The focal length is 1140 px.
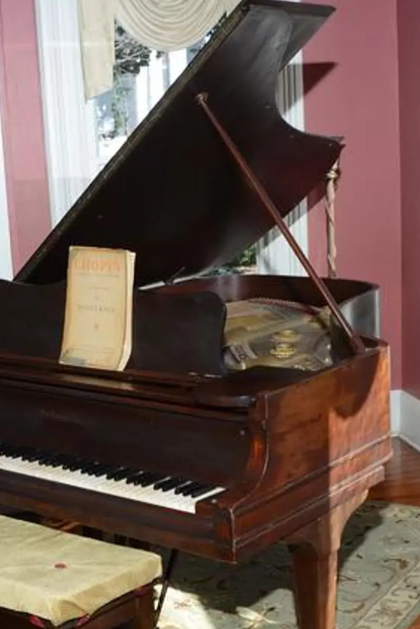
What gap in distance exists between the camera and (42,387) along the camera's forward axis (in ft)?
10.2

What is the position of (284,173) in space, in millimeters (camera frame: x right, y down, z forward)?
(245, -457, 3801)

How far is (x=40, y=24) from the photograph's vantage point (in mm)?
5256

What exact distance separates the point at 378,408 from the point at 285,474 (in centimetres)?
52

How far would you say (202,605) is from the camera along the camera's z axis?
3786mm

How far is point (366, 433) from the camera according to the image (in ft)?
10.3

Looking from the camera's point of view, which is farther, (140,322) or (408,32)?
(408,32)

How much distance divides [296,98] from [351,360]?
2.74 m

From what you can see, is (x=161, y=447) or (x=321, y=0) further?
(x=321, y=0)

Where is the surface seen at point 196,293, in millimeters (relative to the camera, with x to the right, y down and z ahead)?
(-35, -53, 3050)

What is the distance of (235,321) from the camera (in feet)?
12.1

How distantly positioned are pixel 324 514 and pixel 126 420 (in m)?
0.57

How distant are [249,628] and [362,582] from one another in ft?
1.68

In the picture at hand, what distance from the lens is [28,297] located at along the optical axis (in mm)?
3317

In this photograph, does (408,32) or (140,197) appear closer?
(140,197)

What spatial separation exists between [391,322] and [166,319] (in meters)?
2.97

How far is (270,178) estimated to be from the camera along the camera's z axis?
12.4 feet

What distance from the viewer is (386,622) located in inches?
141

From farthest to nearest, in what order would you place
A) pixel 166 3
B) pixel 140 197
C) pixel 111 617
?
1. pixel 166 3
2. pixel 140 197
3. pixel 111 617

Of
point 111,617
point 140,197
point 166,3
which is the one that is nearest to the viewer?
point 111,617

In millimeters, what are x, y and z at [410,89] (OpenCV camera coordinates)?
(944, -1052, 5508)

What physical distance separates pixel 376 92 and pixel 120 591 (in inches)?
140

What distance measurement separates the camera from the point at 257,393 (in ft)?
8.91
